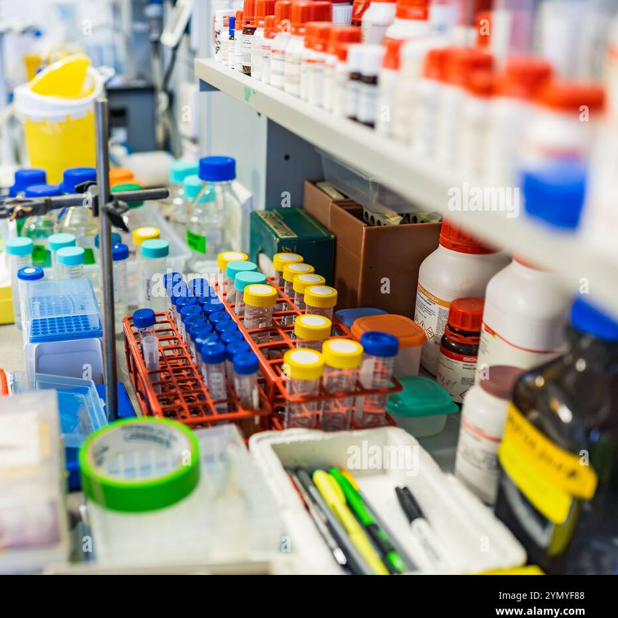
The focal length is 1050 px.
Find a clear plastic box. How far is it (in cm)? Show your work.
Position in the image: (201, 514)
Edge pixels: (93, 550), (269, 490)
Size in the image = sqrt((269 - 93)^2 + (550 - 490)^2) = 186 px
True size: about 17.2 cm
Distance = focal length * true size / size in the image = 1050 * 17.2 / 186 = 97.1 cm
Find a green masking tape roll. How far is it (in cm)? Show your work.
Position in the image: (140, 464)
Edge pixels: (80, 473), (199, 456)
Size in the image = sqrt((199 - 80)^2 + (473 - 456)^2) = 120 px
True size: about 11.5 cm
Distance = focal length * true size / size in the image = 1050 * 11.5 / 120 = 100.6 cm
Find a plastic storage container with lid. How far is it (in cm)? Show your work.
Position in the image: (451, 283)
Edge pixels: (422, 365), (471, 238)
Size in the image = sqrt((471 - 422)^2 + (365 - 238)^2) = 136 px
True size: about 16.4 cm
Distance = focal length * true size / size in the image = 1050 * 16.4 / 136 = 126.6 cm
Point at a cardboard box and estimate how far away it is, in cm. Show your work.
Position in the image: (373, 254)
Edge pixels: (304, 191), (414, 294)
Size in the image = sqrt((414 - 304)^2 + (294 - 191)^2) = 151 px
True size: about 20.0 cm
Distance = focal length * true size / size in the image = 1050 * 20.0 / 151 = 139.1 cm
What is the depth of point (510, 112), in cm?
82.5
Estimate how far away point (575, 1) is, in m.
0.85
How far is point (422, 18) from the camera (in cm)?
99.0
